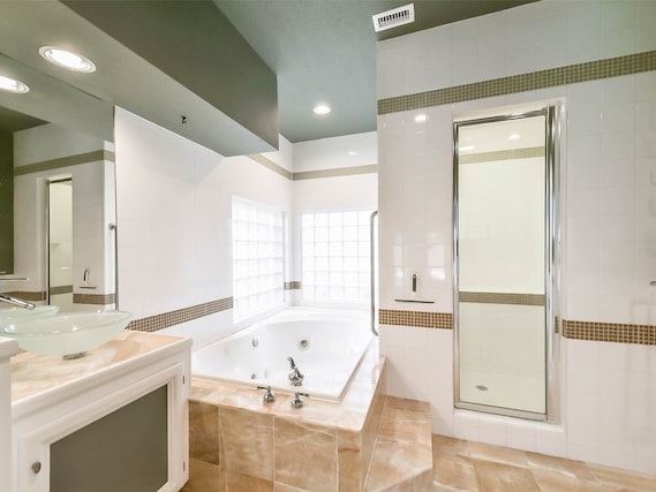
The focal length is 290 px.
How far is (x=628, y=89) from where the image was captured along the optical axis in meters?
1.64

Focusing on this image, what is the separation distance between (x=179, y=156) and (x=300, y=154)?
6.54ft

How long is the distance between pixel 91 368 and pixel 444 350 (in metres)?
1.91

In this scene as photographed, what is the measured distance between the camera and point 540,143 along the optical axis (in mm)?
2003

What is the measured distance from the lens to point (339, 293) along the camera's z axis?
381 centimetres

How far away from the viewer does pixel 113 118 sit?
1.62 m

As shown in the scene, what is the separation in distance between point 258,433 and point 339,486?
0.42 meters

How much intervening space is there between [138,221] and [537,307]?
111 inches

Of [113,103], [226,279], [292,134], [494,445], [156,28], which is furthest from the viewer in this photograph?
[292,134]

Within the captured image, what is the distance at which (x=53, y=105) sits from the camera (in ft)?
4.53

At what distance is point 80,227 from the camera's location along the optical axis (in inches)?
58.7

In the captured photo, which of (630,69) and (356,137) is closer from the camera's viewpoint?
(630,69)

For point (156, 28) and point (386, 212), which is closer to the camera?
point (156, 28)

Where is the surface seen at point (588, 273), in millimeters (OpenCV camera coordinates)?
(1525, 162, 1717)

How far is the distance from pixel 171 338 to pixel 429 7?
2.41 m

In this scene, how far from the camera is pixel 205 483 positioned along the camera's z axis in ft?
4.67

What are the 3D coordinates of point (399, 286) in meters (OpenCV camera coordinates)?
(0.50, 0.29, 2.05)

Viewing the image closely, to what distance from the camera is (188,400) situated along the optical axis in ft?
4.82

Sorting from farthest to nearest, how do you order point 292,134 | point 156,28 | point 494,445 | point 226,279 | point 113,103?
1. point 292,134
2. point 226,279
3. point 494,445
4. point 113,103
5. point 156,28

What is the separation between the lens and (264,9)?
1.71m

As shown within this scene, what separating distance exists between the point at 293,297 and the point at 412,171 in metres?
2.50

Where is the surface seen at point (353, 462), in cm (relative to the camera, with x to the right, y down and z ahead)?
(11, 92, 122)

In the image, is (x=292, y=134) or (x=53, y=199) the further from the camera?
(x=292, y=134)
